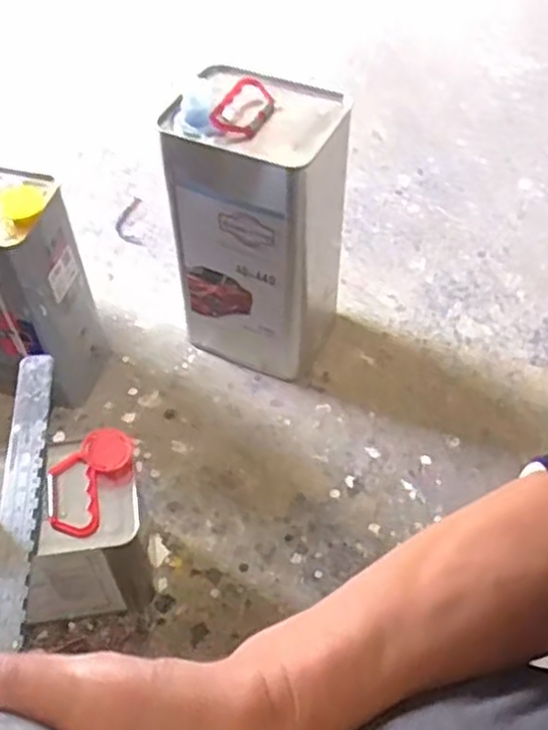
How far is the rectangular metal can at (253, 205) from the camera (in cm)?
82.0
